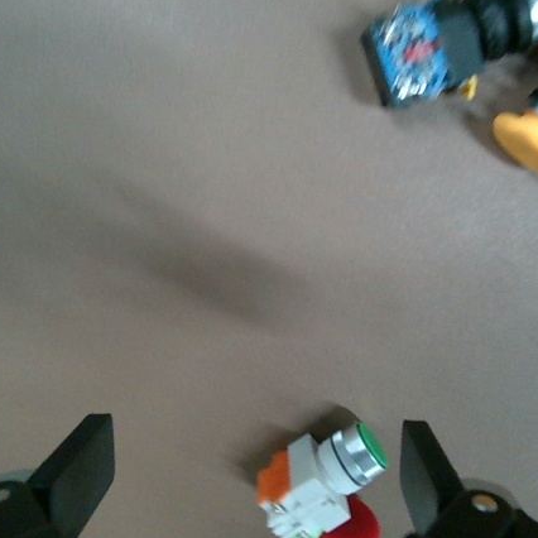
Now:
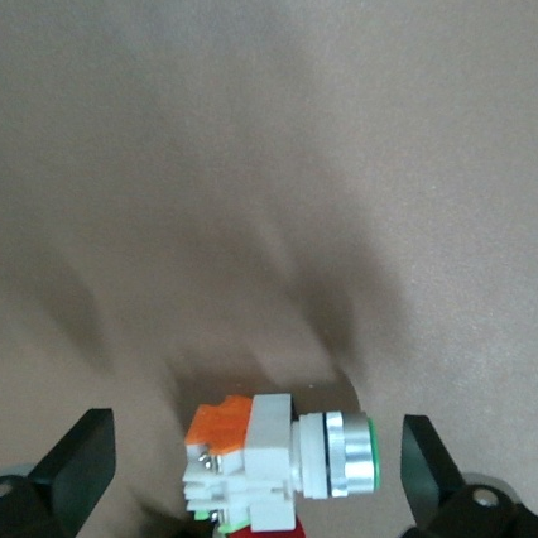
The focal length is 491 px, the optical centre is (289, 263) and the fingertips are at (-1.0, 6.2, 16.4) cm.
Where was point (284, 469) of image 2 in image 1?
[321, 489]
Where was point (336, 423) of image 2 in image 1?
[340, 440]
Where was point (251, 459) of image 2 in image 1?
[299, 494]
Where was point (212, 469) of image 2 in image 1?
[281, 512]
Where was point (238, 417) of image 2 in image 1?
[282, 468]
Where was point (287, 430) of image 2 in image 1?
[313, 461]
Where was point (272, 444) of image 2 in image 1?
[306, 478]
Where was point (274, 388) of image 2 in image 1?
[297, 434]
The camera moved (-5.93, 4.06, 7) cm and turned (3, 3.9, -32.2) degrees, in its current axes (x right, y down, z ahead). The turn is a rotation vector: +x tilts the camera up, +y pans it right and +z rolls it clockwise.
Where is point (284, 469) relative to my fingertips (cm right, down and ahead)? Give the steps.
Same point in image 1: (321, 489)
Lens distortion: small
Corrected for the turn = (321, 489) rotated by (-3, -3.9, 32.2) degrees = (153, 494)
Shift in x = 153 - 284 = -131 px
Pixels from centre = 153 - 289 = -136 px
Depth = (focal length · move right - pixels from centre · move ahead) / shift = (491 · (-5.93) - (-136) · 7) / (-131) = (-2911.63 - (-952)) / (-131) = -1959.63 / (-131) = 15.0 cm
Right of the camera = (x - centre x) · depth / focal length = (284 - 289) · 15.0 / 491 = -0.2 cm
Down from the camera = (y - centre y) · depth / focal length = (469 - 263) · 15.0 / 491 = 6.3 cm
Offset = (right, down, depth) - fingertips = (-0.2, 6.3, 15.0) - (-1.0, 6.2, 16.4) = (0.8, 0.1, -1.4) cm
Between the fingers? yes
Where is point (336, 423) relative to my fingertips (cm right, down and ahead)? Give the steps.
Same point in image 1: (340, 440)
Lens distortion: small
Corrected for the turn = (340, 440) rotated by (-3, -3.9, 32.2) degrees = (197, 460)
Shift in x = 197 - 336 = -139 px
Pixels from centre = 197 - 289 = -92 px
Depth = (focal length · move right - pixels from centre · move ahead) / shift = (491 · (-5.93) - (-92) · 7) / (-139) = (-2911.63 - (-644)) / (-139) = -2267.63 / (-139) = 16.3 cm
Right of the camera = (x - centre x) · depth / focal length = (336 - 289) · 16.3 / 491 = 1.6 cm
Down from the camera = (y - centre y) · depth / focal length = (423 - 263) · 16.3 / 491 = 5.3 cm
Offset = (right, down, depth) - fingertips = (1.6, 5.3, 16.3) - (-1.0, 6.2, 16.4) = (2.6, -0.9, -0.1) cm
Between the fingers? maybe
